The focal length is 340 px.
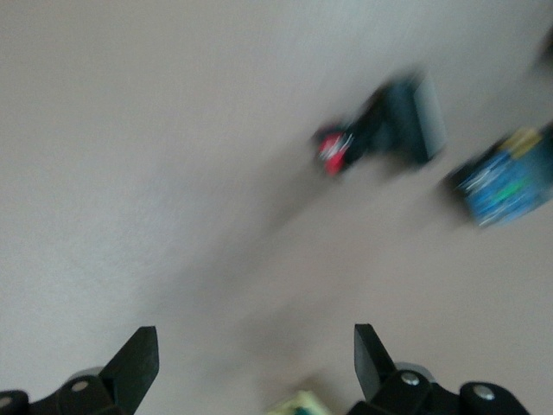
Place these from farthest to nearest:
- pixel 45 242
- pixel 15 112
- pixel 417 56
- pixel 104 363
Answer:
1. pixel 104 363
2. pixel 45 242
3. pixel 15 112
4. pixel 417 56

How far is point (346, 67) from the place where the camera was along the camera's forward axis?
0.650 feet

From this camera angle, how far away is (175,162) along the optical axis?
221 mm

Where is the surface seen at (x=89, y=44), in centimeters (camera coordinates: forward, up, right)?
(20.2, 10.0, -11.6)

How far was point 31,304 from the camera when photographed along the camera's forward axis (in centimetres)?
26.0

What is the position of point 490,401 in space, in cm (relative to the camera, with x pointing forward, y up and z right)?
(9.1, -5.3, 5.8)

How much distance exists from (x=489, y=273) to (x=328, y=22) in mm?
198

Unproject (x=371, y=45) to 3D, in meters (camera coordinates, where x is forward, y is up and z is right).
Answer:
(0.194, 0.095, 0.054)

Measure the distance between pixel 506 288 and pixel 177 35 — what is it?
276 millimetres

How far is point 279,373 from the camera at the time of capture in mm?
266

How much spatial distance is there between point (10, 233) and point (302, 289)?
218 millimetres

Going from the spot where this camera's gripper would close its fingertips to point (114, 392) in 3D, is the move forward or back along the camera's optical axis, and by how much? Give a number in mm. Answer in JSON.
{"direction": "back", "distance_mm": 54}

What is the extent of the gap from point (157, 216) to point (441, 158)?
0.629ft

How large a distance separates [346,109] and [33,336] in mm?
298

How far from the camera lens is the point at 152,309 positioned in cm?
25.5

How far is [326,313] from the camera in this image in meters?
0.248

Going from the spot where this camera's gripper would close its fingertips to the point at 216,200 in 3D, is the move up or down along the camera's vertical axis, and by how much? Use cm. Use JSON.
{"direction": "up", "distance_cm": 6.6}

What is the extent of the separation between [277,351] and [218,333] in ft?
0.159

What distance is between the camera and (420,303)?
24.2 centimetres

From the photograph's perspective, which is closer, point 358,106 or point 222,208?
point 358,106

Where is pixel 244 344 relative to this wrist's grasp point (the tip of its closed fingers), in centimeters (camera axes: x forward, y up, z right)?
(9.6, -4.6, -1.6)

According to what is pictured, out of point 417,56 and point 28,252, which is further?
point 28,252

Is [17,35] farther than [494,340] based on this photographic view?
No

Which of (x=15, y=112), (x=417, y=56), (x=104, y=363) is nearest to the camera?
(x=417, y=56)

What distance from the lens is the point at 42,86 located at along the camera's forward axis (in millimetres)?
211

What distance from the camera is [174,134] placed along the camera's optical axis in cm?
21.5

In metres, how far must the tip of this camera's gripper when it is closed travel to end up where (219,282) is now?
0.088
